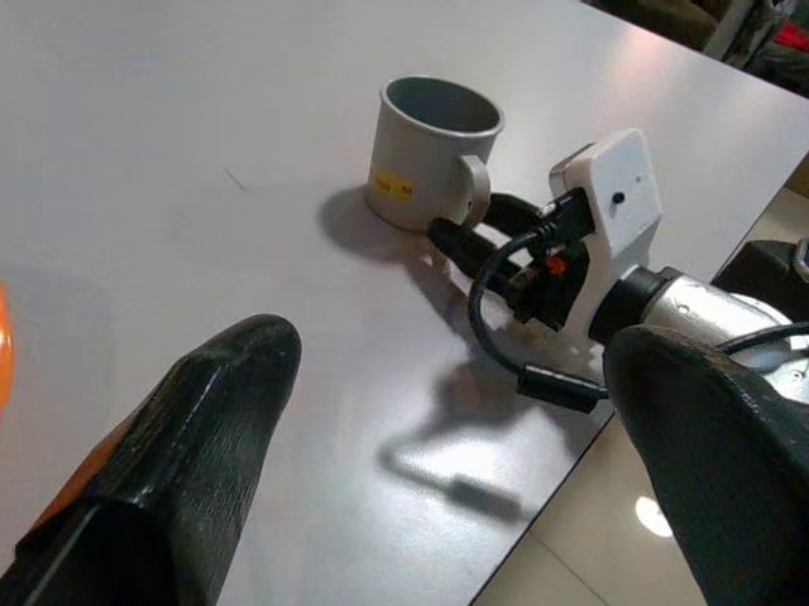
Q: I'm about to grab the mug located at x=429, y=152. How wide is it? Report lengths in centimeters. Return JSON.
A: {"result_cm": 7.5}
